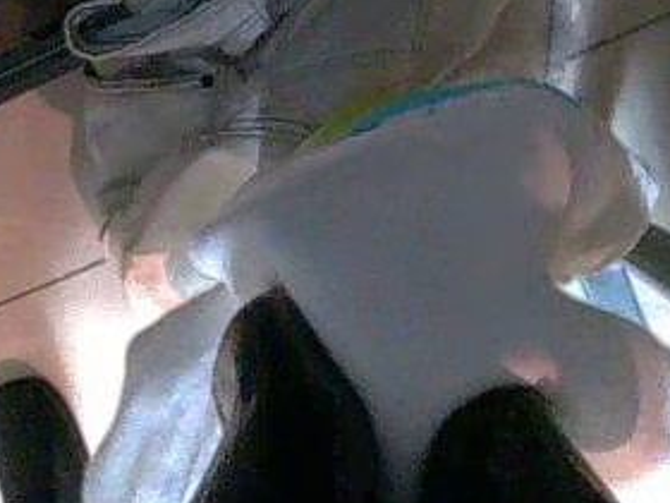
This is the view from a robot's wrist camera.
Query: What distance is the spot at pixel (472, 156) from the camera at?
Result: 4in
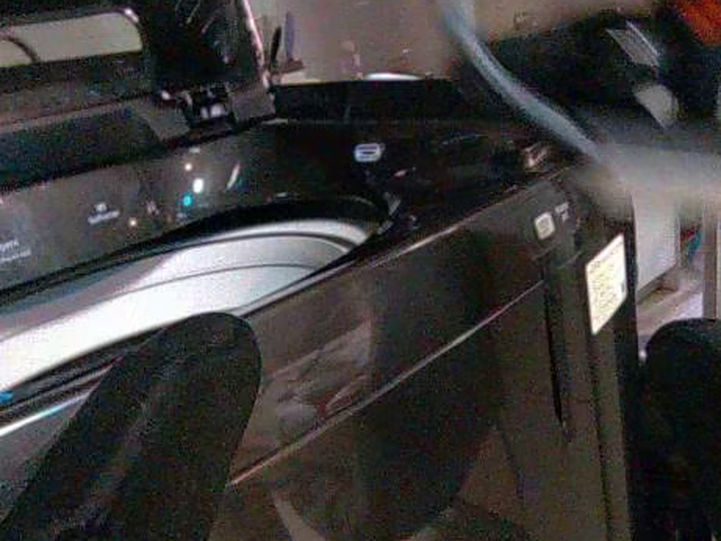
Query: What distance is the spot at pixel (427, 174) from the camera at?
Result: 20in
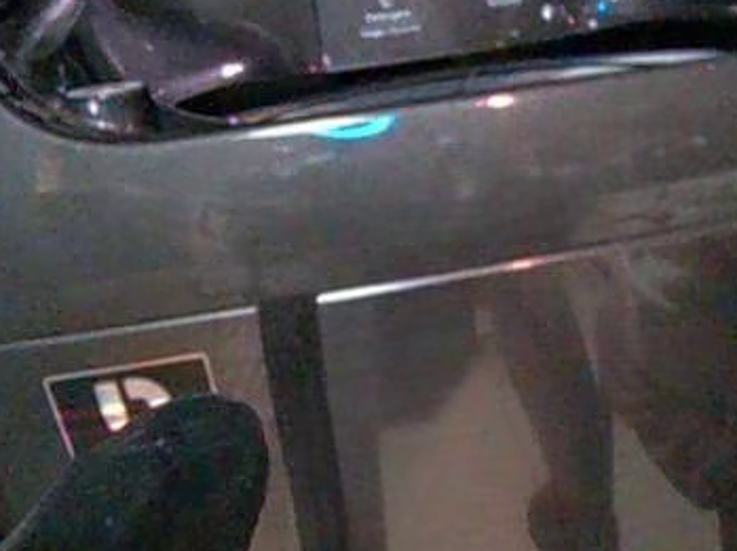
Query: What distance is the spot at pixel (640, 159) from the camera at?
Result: 9in
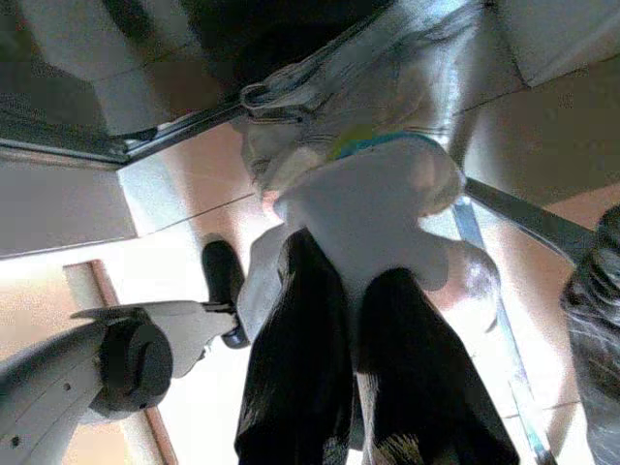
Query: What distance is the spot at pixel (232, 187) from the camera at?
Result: 26in
